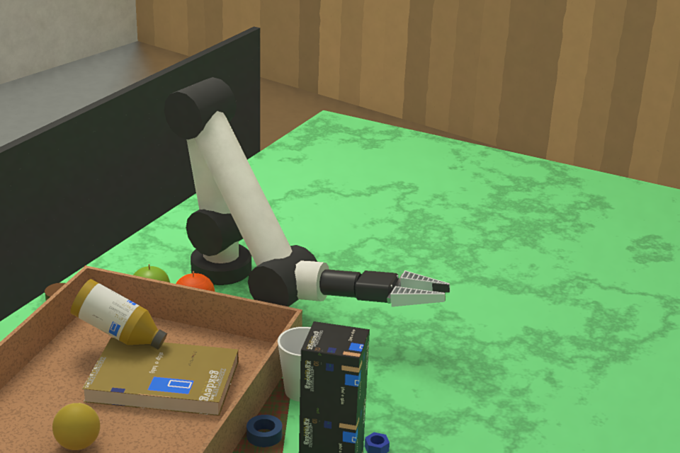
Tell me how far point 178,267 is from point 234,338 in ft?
0.888

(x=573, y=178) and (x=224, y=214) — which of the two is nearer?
(x=224, y=214)

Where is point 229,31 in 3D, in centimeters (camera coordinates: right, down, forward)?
(-57.8, -101.8, 569.9)

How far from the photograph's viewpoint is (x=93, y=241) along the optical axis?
2376mm

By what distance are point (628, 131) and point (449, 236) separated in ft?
8.451

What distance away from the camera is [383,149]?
2.578 meters

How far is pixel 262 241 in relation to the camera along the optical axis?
1.834m

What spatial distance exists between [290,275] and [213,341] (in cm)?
17.2

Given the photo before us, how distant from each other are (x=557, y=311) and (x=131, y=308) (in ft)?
2.475

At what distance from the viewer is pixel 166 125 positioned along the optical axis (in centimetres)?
251.9

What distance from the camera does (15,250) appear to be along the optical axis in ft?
7.066

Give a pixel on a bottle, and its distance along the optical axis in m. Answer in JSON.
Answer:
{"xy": [116, 316], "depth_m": 1.724}

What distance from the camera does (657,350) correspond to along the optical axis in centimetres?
185.3

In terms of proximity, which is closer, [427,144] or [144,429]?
[144,429]

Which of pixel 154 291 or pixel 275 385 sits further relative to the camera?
pixel 154 291

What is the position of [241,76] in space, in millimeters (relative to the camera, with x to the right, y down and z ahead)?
(-249, -382, 2770)

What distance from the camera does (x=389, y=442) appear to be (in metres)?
1.584

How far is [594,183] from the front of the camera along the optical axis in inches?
96.30
